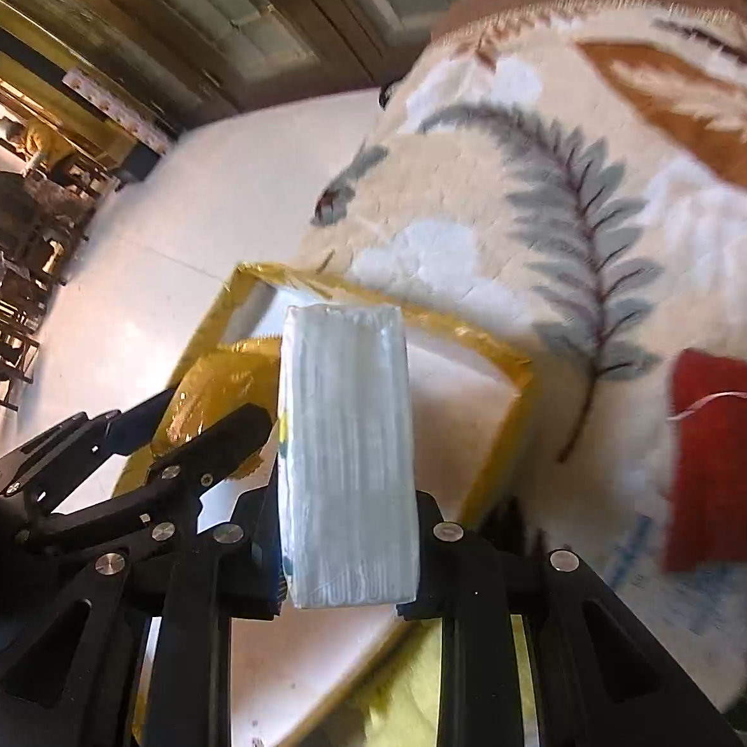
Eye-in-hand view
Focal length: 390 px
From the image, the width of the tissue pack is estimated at 2.8 cm.
